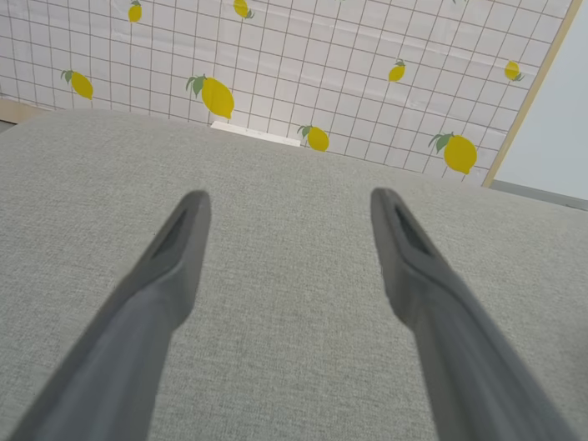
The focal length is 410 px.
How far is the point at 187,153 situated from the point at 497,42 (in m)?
0.735

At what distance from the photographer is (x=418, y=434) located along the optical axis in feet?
0.720

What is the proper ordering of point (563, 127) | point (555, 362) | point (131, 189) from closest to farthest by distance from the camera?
1. point (555, 362)
2. point (131, 189)
3. point (563, 127)

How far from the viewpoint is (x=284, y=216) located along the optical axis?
13.24 inches

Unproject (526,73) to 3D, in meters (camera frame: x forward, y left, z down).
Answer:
(0.845, -0.490, -0.309)

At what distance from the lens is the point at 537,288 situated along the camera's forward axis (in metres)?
0.325

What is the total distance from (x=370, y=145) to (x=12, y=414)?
878 mm

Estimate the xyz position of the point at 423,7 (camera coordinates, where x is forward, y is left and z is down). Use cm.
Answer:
(78.5, -26.0, -42.7)

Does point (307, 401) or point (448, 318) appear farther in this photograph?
point (307, 401)

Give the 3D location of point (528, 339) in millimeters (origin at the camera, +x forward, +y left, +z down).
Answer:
(281, -153, 77)

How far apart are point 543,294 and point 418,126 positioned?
0.672 meters

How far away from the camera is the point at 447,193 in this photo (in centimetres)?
43.3

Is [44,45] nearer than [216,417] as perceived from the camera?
No

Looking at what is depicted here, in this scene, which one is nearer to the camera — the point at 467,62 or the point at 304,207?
the point at 304,207

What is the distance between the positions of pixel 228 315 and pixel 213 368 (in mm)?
35

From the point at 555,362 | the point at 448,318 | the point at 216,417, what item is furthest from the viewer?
the point at 555,362

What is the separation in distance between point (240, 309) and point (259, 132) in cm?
75.0

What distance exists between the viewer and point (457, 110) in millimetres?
899

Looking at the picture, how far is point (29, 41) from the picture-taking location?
87.3 cm

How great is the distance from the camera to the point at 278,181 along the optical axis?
38.0cm

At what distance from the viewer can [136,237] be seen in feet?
0.938

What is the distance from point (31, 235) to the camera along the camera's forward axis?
0.269 metres

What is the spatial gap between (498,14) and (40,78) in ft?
3.403
